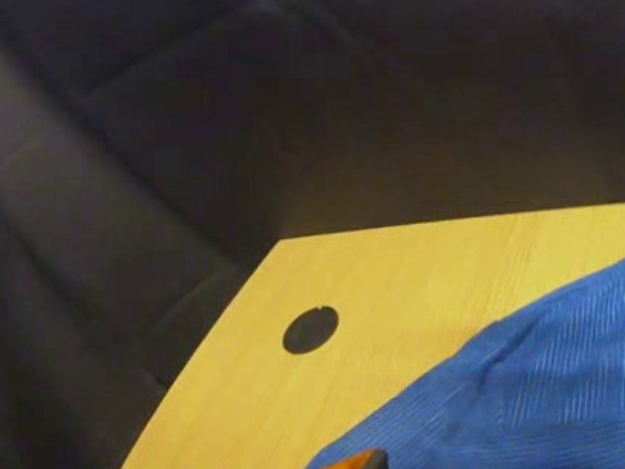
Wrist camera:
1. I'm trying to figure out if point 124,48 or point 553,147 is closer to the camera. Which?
Of point 124,48 and point 553,147, the camera is closer to point 553,147.
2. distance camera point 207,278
From the viewpoint of this photo, point 207,278 is 25.7in away.
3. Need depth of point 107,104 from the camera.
The range from the camera to point 107,104 is 19.3in.
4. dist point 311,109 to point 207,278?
As the crow flies, point 311,109 to point 207,278 is 13.5in.
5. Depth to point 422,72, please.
Looking through the camera, point 422,72 is about 12.9in away.
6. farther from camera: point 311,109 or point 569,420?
Of point 311,109 and point 569,420, the one with the larger depth is point 311,109.
